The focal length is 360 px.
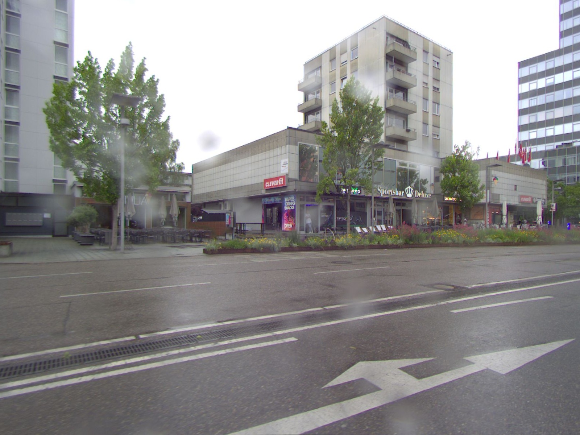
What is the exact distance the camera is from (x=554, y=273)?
9.91m

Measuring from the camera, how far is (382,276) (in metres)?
8.96

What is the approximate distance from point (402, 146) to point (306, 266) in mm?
35538

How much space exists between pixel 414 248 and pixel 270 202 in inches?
688

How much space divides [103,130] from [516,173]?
43.9 m

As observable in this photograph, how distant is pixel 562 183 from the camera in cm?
6592

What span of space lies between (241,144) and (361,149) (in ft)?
37.9

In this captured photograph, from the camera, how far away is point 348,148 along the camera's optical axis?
81.4ft

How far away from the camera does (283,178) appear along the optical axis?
26892 millimetres

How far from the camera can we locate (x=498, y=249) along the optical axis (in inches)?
665

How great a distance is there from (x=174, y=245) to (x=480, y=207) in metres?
34.9

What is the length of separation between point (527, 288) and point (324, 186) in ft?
55.7

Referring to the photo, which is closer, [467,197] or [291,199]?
[291,199]

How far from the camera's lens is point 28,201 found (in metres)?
26.6

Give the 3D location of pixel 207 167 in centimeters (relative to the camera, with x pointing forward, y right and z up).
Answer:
(3923, -895, 526)

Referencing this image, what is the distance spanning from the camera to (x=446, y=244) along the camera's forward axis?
19520 millimetres

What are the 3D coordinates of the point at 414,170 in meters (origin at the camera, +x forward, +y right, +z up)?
(39.25, 13.80, 4.97)

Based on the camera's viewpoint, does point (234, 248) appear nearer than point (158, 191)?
Yes

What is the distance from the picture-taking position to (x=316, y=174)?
2841cm

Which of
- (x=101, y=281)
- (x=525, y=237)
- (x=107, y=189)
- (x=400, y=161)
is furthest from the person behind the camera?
(x=400, y=161)

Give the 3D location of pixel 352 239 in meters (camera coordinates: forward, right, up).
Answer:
(17.83, 3.17, -1.07)

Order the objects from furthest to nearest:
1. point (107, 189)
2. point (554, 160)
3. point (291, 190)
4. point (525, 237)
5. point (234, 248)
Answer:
point (554, 160), point (291, 190), point (525, 237), point (107, 189), point (234, 248)

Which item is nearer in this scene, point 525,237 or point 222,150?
point 525,237
